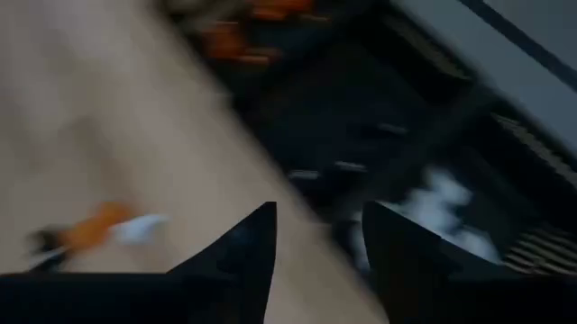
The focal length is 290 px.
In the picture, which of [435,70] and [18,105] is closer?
[435,70]

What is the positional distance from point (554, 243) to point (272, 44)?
26.7 cm

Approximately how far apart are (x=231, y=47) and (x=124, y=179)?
149 millimetres

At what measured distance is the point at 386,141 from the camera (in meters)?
0.24

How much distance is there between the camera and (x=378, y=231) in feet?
0.29

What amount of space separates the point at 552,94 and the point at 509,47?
59mm

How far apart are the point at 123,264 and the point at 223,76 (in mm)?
181

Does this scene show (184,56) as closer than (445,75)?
No

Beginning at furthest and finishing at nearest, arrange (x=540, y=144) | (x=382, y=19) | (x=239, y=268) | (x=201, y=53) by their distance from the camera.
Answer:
(x=201, y=53) → (x=382, y=19) → (x=540, y=144) → (x=239, y=268)

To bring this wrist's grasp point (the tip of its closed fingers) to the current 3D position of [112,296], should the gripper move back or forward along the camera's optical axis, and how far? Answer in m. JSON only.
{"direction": "back", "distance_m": 0.073}

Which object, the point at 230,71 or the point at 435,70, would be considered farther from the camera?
the point at 230,71

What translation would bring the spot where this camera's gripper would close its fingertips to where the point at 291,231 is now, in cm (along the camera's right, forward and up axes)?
(-1.1, 12.8, -3.7)

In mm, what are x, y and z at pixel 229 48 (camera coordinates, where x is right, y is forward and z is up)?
(-56, 263, 104)

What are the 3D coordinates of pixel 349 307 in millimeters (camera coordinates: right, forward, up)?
(42, 212, -105)

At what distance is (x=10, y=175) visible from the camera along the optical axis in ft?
0.85

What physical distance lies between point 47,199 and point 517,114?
373 mm

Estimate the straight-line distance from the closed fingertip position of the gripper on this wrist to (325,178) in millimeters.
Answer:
127

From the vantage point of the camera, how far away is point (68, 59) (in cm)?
28.6

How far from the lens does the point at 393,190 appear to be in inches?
8.08

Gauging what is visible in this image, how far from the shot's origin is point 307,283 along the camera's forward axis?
221 millimetres

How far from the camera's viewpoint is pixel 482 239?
21.1cm

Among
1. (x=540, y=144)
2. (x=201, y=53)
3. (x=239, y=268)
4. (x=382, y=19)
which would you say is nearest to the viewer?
(x=239, y=268)

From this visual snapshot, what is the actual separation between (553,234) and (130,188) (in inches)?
12.74

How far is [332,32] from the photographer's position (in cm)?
23.6

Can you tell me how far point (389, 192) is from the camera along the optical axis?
0.20 m

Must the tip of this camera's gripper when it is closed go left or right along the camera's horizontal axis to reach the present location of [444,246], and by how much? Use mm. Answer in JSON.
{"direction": "right", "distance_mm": 26}

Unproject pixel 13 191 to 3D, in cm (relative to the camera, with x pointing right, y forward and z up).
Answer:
(-24.7, 25.7, -2.5)
